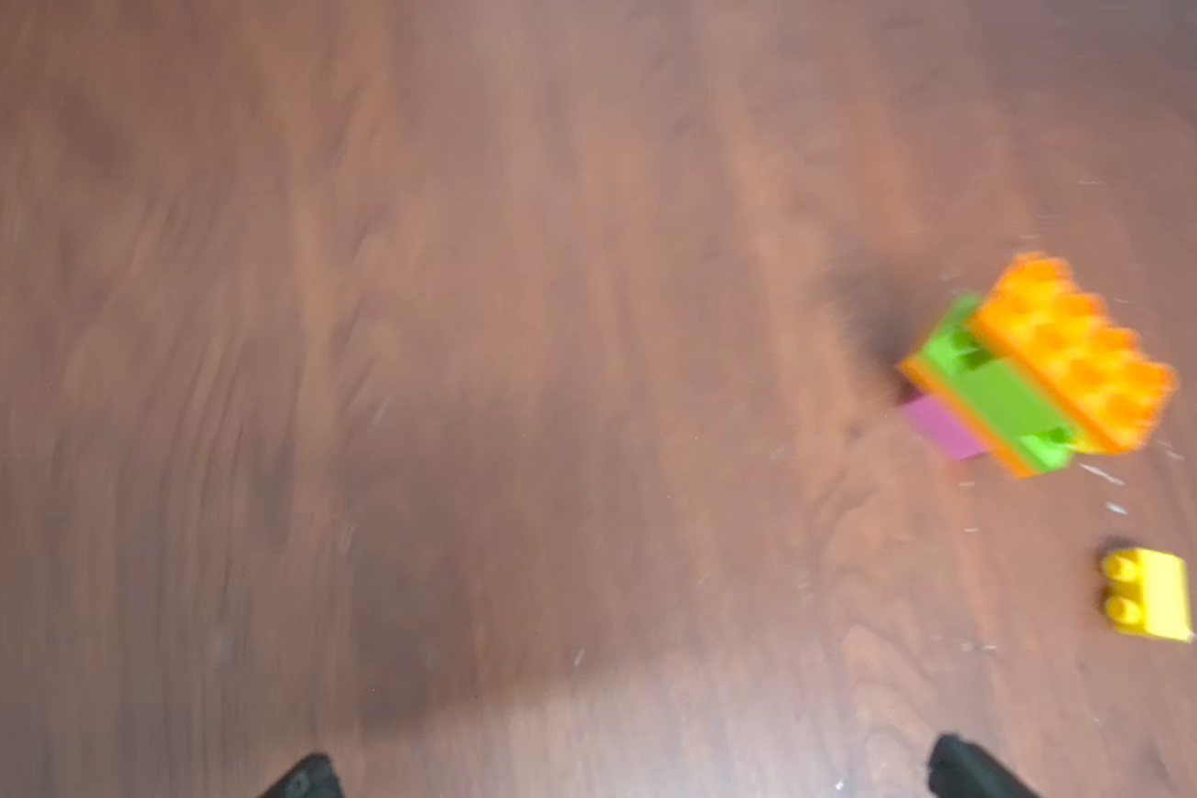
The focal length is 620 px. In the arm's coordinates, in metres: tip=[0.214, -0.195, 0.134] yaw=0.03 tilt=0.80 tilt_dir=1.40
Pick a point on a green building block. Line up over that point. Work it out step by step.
Green building block: at (955, 370)
Going straight down, the gripper lands at: (569, 691)
Error right in the image ≈ 0.146 m
Error up in the image ≈ 0.112 m
Image right, in the arm's axes = (cos(yaw), sin(yaw)) = (cos(0.03), sin(0.03)) = (1.000, 0.030)
Image up, in the arm's axes = (-sin(yaw), cos(yaw)) = (-0.030, 1.000)
Move = error right * image right + error up * image up = 0.146 * (1.000, 0.030) + 0.112 * (-0.030, 1.000) = (0.143, 0.116) m
Goal = tip + move = (0.214, -0.195) + (0.143, 0.116) = (0.357, -0.079) m
Length of the move = sqrt(0.143^2 + 0.116^2) = 0.184 m
Already lined up (within 0.02 m)? 0.184 >= 0.02, so no
